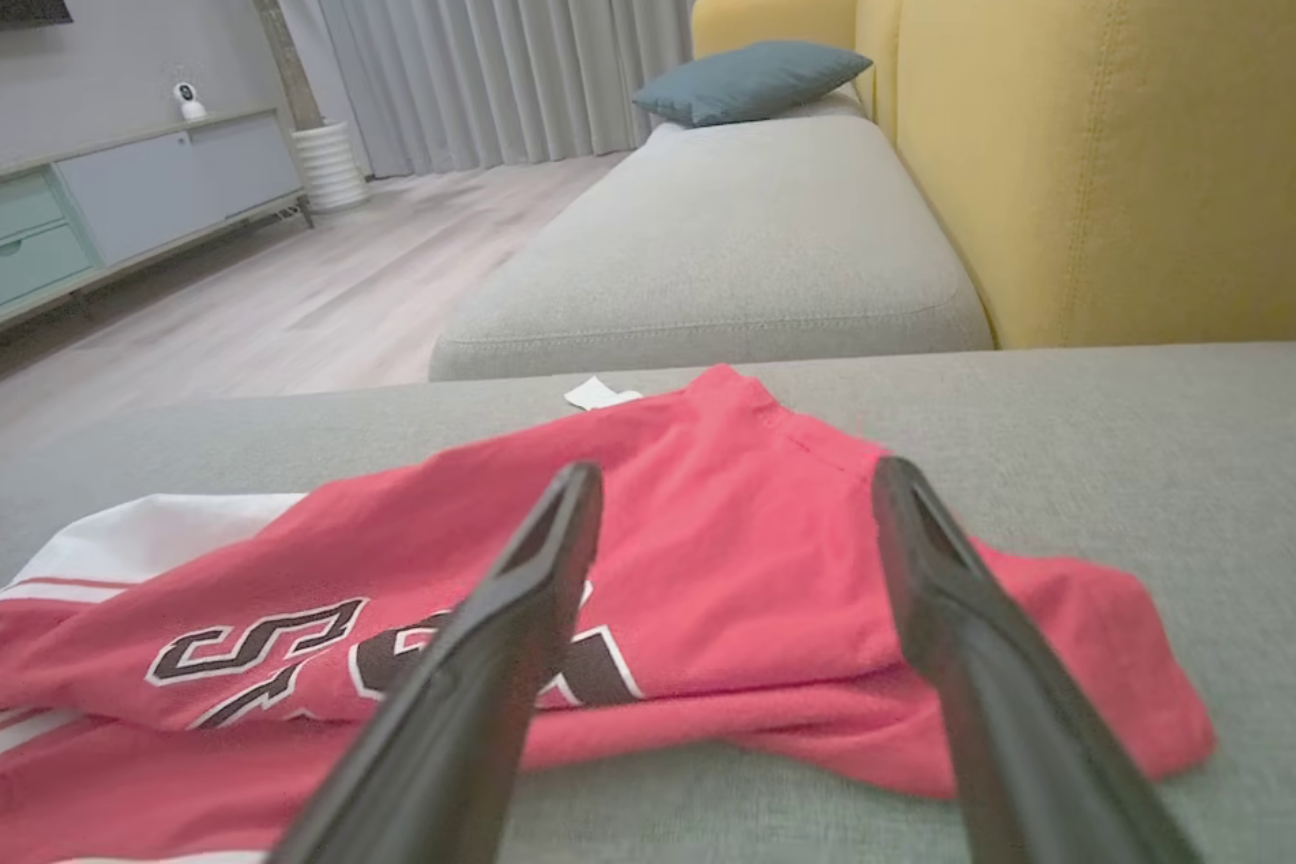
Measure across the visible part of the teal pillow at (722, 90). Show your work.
Actual size ≈ 53.9 cm
Opposite edges: (648, 111), (857, 54)
Apparent size = √((857 - 648)² + (111 - 54)²) = 217 px
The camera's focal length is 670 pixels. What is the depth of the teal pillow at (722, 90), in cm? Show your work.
Depth = focal length × actual size / apparent size = 670 × 53.9 / 217 = 166.4 cm
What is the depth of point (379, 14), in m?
3.425
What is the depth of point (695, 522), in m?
0.282
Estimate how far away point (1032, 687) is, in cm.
6.8
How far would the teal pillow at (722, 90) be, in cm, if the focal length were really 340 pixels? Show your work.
Depth = focal length × actual size / apparent size = 340 × 53.9 / 217 = 84.5 cm
